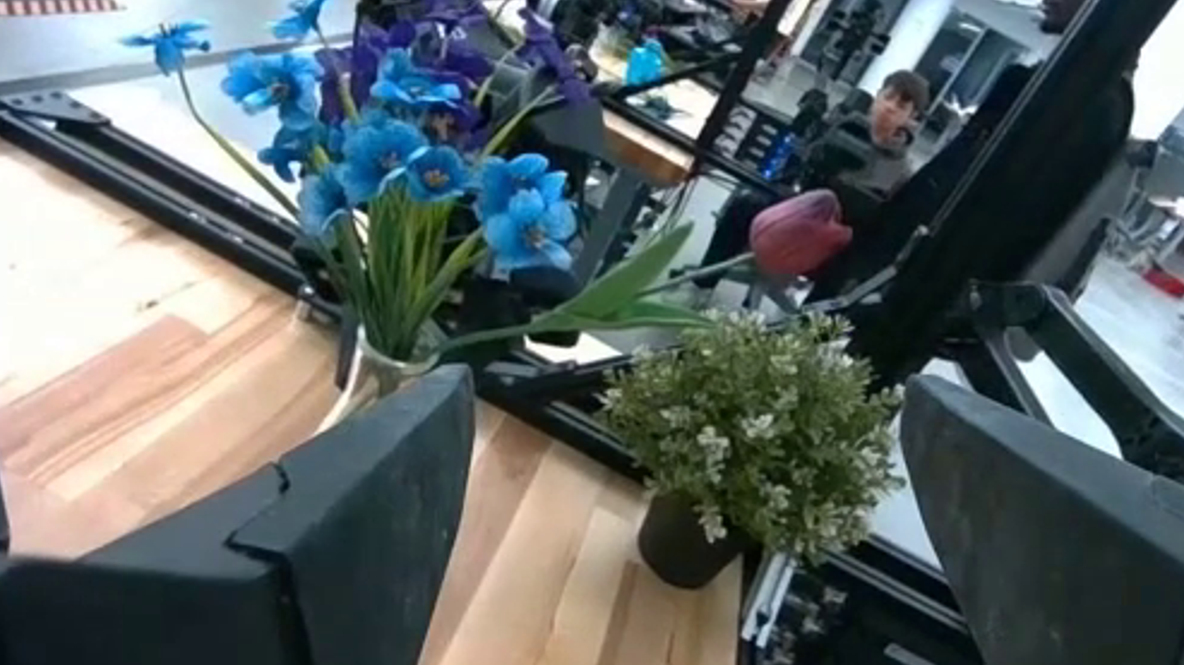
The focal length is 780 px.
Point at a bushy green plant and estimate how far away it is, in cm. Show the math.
Position in the image: (748, 416)
Opposite edges: (688, 498), (857, 360)
Span in the image = sqrt((857 - 688)**2 + (498 - 360)**2) = 218 px
Physical span ~ 14.5 cm
Distance from the camera = focal length * physical span / span in the image = 780 * 14.5 / 218 = 51.9 cm
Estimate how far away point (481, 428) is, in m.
0.63
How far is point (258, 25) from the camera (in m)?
3.67
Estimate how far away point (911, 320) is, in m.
0.56
